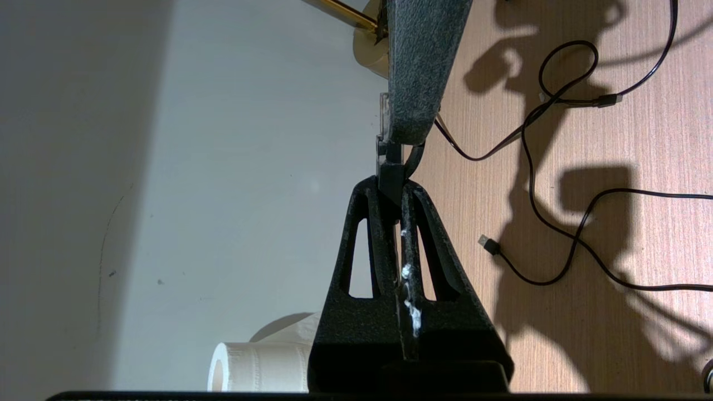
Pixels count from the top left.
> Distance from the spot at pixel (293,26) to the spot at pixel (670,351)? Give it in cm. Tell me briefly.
Around 57.9 cm, point to point.
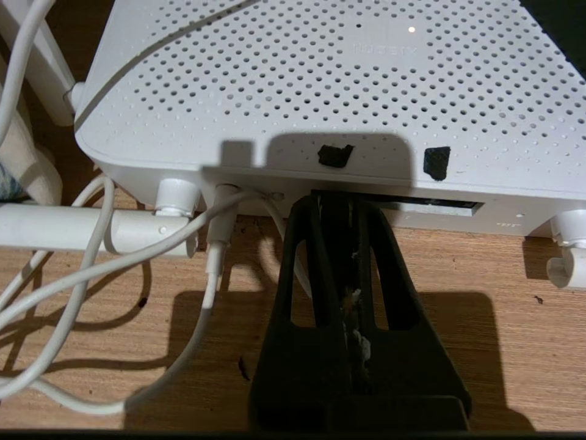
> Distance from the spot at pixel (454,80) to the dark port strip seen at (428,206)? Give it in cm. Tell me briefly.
Around 4.4 cm, point to point.
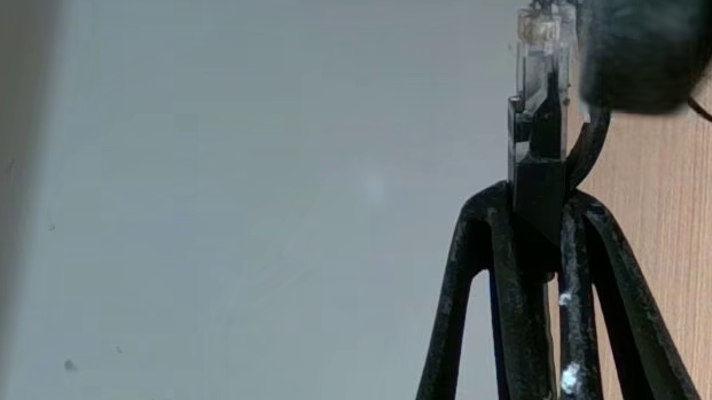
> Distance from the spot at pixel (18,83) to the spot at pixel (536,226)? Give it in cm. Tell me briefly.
Around 37.1 cm, point to point.
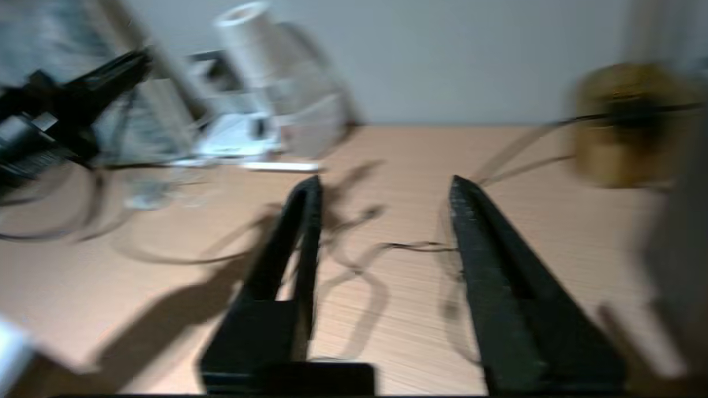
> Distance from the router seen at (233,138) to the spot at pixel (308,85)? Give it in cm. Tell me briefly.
Around 27.4 cm, point to point.
